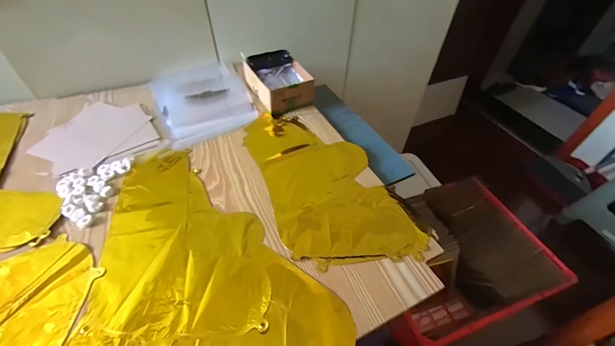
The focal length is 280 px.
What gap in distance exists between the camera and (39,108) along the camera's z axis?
2.276 feet

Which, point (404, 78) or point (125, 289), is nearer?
point (125, 289)

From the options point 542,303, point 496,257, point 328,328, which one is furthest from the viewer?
point 542,303

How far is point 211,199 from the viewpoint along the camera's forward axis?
51.9cm

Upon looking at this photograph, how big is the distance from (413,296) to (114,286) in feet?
1.427

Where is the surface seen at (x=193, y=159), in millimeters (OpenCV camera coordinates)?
(-243, -29, 592)

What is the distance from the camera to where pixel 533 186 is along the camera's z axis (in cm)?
164.8

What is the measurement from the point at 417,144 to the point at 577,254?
1151 millimetres

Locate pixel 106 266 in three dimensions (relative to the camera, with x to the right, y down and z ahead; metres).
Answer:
(-0.310, 0.144, 0.429)

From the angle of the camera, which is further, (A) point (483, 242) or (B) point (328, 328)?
(A) point (483, 242)

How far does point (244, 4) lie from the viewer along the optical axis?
809 millimetres

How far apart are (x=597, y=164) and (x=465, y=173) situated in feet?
2.240

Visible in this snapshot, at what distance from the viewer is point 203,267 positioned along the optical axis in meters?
0.430

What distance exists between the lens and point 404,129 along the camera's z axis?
5.370 feet

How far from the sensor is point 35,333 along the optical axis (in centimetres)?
36.7

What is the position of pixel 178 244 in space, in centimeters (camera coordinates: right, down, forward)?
(-21.1, 11.7, 45.5)

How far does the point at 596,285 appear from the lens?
1.368 m

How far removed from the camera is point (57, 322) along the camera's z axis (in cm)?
37.4

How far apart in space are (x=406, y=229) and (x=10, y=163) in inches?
31.68

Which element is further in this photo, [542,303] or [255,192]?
[542,303]

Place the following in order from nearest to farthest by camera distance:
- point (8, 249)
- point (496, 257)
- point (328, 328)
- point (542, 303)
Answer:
point (328, 328), point (8, 249), point (496, 257), point (542, 303)

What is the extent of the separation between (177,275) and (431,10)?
4.740 ft

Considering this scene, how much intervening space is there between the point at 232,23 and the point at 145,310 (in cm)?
77.0
